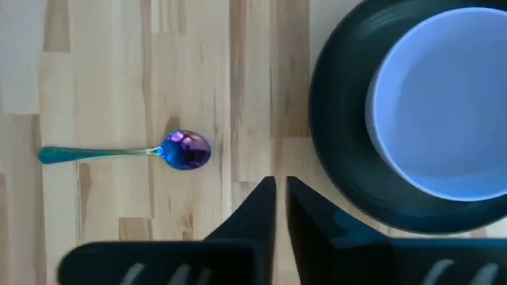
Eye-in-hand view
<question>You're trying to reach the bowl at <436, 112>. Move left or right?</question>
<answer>right</answer>
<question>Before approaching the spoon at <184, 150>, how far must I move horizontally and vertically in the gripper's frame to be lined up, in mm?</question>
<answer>90 to the left, 49 down</answer>
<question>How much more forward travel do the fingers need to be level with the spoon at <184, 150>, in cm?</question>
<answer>15.9</answer>
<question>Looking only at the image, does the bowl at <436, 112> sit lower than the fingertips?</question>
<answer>no</answer>
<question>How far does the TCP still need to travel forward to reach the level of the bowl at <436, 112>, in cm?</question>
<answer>15.7</answer>
